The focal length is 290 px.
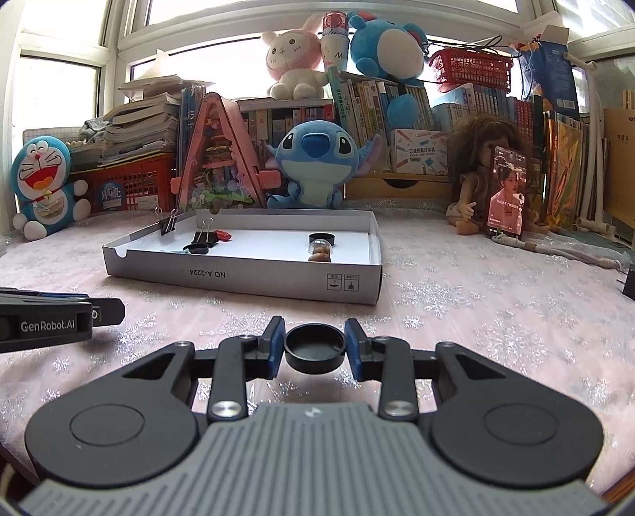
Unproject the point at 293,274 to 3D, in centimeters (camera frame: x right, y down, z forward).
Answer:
(-1.7, 1.8, 24.6)

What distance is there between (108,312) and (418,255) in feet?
1.10

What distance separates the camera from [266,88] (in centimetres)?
73.7

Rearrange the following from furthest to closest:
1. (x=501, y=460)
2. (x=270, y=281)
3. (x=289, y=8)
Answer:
1. (x=289, y=8)
2. (x=270, y=281)
3. (x=501, y=460)

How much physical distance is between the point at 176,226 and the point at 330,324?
32.7 cm

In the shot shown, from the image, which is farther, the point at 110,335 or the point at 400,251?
the point at 400,251

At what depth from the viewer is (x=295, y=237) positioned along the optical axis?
42.5cm

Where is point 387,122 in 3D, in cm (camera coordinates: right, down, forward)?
(16.8, -29.8, 61.9)

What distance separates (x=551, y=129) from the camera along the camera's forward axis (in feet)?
1.63

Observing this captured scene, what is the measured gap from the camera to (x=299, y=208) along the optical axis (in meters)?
0.51

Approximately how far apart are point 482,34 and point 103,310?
3.431 ft

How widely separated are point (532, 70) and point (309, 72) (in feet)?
1.96

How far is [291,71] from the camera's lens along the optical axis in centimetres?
63.3

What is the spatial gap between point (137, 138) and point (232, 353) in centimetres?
67.7

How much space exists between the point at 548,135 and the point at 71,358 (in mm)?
907

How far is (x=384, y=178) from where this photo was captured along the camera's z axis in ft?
1.96

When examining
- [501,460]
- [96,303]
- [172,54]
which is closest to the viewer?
[501,460]

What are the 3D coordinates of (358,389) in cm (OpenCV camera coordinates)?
(2.5, 7.7, 15.3)

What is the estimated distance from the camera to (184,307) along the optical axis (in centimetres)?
23.2

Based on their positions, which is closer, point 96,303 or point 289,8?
point 96,303

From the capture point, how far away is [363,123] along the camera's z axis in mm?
631

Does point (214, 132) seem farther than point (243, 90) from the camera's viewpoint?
No

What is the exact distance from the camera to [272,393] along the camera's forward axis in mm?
149
